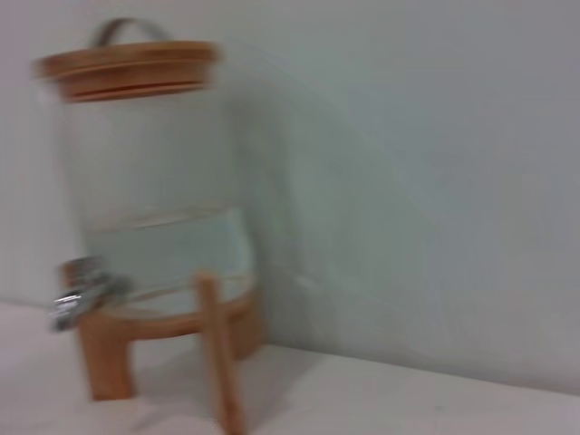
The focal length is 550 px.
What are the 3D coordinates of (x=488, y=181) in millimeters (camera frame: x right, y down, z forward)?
(166, -33, 475)

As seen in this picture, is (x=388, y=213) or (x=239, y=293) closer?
(x=239, y=293)

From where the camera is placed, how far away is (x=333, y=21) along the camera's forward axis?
0.516 m

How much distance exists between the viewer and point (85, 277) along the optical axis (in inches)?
17.70

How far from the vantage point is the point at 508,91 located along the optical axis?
0.451m

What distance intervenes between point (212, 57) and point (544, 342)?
0.371m

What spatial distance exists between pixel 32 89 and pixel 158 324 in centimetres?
49.6

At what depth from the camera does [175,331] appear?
45.1 centimetres

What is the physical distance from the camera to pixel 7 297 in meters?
0.943

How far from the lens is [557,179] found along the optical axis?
0.447m

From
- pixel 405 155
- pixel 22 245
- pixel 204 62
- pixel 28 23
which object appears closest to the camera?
pixel 204 62

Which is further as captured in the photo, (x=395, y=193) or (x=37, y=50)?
(x=37, y=50)

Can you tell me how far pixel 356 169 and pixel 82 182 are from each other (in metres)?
0.251

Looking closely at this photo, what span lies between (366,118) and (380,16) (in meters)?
0.090

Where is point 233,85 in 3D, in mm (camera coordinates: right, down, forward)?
(-68, -145, 593)

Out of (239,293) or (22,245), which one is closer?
(239,293)

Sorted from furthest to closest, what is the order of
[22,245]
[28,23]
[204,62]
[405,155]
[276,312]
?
[22,245] > [28,23] > [276,312] > [405,155] > [204,62]

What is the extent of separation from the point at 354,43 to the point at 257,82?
4.59 inches

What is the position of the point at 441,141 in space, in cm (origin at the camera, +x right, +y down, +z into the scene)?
(12.9, -7.0, 48.9)

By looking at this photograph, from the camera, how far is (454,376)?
527 millimetres

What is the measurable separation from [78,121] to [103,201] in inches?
2.71

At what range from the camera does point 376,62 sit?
504 mm

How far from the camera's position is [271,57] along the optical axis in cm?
56.1
